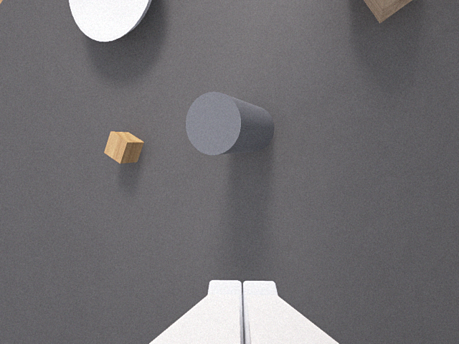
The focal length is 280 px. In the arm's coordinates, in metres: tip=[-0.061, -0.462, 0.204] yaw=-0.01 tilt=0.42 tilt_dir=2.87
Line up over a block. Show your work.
Block: at (123, 147)
Where the gripper would land: (319, 191)
Offset right in the image ≈ -0.191 m
Offset up in the image ≈ 0.034 m
Image right, in the arm's axes = (cos(yaw), sin(yaw)) = (cos(-0.01), sin(-0.01)) = (1.000, -0.010)
Image up, in the arm's axes = (-sin(yaw), cos(yaw)) = (0.010, 1.000)
Move = offset right · image right + offset up · image up = -0.191 · (1.000, -0.010) + 0.034 · (0.010, 1.000) = (-0.191, 0.036) m
Target = tip + move = (-0.061, -0.462) + (-0.191, 0.036) = (-0.252, -0.426) m
Length of the move = √((-0.191)² + 0.036²) = 0.194 m
Already lined up (within 0.02 m)? 0.194 ≥ 0.02, so no
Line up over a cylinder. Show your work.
Cylinder: at (227, 125)
Where the gripper would land: (319, 191)
Offset right in the image ≈ -0.050 m
Offset up in the image ≈ 0.052 m
Image right, in the arm's axes = (cos(yaw), sin(yaw)) = (cos(-0.01), sin(-0.01)) = (1.000, -0.010)
Image up, in the arm's axes = (-sin(yaw), cos(yaw)) = (0.010, 1.000)
Move = offset right · image right + offset up · image up = -0.050 · (1.000, -0.010) + 0.052 · (0.010, 1.000) = (-0.049, 0.052) m
Target = tip + move = (-0.061, -0.462) + (-0.049, 0.052) = (-0.110, -0.410) m
Length of the move = √((-0.049)² + 0.052²) = 0.071 m
Already lined up (within 0.02 m)? 0.071 ≥ 0.02, so no
